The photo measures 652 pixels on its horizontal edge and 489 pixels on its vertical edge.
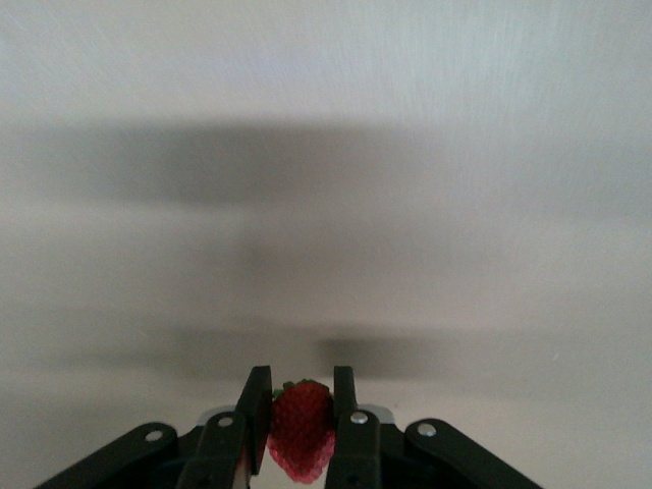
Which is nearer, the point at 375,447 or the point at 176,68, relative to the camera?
the point at 375,447

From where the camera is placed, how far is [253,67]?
141mm

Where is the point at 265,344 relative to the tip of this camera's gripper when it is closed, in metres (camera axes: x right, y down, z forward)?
(-0.018, -0.015, 0.016)

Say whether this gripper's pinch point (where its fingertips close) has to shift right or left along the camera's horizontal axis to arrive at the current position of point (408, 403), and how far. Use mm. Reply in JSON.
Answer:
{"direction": "right", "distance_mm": 49}

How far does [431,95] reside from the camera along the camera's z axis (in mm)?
142

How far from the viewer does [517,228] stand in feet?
0.515

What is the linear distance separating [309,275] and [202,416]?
0.284 ft

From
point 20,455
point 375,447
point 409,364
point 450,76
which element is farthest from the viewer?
point 20,455

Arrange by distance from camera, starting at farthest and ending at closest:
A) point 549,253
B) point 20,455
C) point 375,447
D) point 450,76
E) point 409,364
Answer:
point 20,455, point 409,364, point 549,253, point 450,76, point 375,447

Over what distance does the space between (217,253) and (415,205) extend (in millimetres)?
84

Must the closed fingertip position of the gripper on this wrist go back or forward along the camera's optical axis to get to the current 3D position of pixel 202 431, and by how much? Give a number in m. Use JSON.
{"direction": "back", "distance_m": 0.041}

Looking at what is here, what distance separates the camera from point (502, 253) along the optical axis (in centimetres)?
16.0

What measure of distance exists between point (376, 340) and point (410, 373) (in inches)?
0.93

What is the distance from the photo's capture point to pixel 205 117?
14.8 cm

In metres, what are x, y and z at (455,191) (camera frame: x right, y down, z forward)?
(0.049, -0.021, 0.153)

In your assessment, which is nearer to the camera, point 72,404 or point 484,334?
point 484,334

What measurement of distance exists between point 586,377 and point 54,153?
0.247 m

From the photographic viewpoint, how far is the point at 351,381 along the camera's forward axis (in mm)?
146

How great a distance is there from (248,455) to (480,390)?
0.116 m

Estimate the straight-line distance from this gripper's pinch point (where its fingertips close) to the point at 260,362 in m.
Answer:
0.029

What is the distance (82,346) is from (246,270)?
0.299 ft

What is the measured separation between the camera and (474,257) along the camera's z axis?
162mm

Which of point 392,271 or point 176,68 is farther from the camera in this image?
point 392,271

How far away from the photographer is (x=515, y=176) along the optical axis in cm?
15.0

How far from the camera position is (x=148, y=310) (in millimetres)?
176

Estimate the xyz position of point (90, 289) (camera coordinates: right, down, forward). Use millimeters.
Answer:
(-106, 19, 174)

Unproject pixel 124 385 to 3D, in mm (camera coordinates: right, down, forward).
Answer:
(-100, 68, 191)
